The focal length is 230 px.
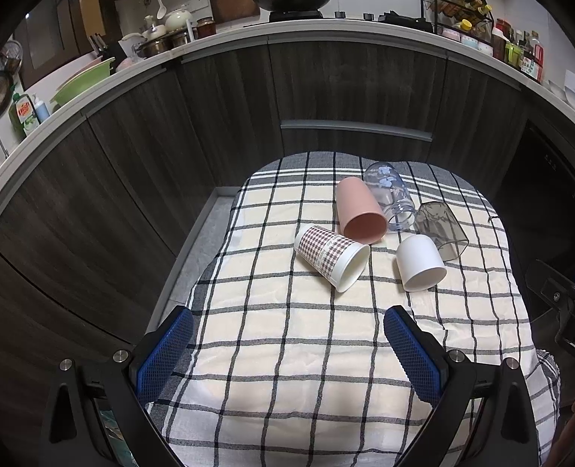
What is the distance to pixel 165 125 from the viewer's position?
0.711 meters

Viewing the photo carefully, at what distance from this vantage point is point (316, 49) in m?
0.571

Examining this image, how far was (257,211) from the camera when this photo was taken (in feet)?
1.455

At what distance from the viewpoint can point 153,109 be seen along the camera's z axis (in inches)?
24.66

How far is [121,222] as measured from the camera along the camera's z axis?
0.578 m

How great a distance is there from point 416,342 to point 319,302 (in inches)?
9.81

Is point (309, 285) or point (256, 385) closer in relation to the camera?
point (256, 385)

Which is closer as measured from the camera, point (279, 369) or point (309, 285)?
point (279, 369)

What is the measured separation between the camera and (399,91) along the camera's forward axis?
61.9 cm

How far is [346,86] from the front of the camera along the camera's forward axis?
0.657 metres

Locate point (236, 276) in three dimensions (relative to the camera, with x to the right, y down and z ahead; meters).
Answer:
(-0.080, 0.067, 0.356)

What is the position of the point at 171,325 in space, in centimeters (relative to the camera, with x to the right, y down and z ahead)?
(-4.9, 3.8, 8.2)

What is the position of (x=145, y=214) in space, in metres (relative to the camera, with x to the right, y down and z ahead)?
(-0.489, -0.070, 0.689)

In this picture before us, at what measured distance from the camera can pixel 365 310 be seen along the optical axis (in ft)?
0.981

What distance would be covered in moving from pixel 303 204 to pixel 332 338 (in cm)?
25.8

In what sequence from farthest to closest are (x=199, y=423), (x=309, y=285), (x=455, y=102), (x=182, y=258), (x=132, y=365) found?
(x=182, y=258) → (x=455, y=102) → (x=309, y=285) → (x=199, y=423) → (x=132, y=365)

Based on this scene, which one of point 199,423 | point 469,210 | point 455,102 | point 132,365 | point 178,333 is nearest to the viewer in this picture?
point 132,365

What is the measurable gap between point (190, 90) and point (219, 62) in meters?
0.182

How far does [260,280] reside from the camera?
347 mm

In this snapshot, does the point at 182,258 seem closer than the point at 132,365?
No

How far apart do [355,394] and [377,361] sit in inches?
2.05

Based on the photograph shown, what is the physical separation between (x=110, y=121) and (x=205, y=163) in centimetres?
57.7

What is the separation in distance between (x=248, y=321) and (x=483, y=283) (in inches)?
15.78
